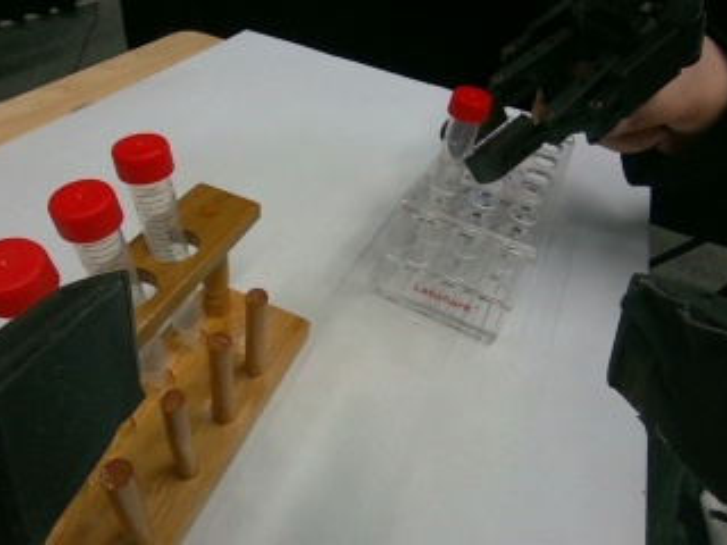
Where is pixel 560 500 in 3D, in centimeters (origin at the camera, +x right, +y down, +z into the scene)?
(9.4, 11.0, 24.3)

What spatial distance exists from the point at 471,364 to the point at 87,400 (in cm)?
25.2

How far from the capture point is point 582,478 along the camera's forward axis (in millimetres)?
253

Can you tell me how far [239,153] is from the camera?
0.42 metres

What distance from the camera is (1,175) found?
13.80 inches

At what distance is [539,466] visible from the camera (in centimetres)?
25.4

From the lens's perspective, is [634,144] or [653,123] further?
[634,144]

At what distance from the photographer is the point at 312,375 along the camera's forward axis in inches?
10.71

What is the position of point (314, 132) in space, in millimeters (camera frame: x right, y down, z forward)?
(-47, -132, 466)

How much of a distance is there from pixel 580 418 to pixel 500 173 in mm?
142

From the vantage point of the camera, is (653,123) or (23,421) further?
(653,123)

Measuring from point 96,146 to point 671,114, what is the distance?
1.357ft

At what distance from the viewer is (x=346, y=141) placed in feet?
1.52

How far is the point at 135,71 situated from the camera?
0.55 meters

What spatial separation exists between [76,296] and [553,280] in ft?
1.12

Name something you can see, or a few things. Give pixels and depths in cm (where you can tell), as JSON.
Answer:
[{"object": "clear rack", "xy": [460, 296]}, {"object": "wooden rack", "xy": [221, 375], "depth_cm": 20.0}]

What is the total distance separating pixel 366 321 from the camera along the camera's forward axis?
30.8cm

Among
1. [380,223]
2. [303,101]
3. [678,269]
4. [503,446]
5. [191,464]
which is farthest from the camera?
[678,269]
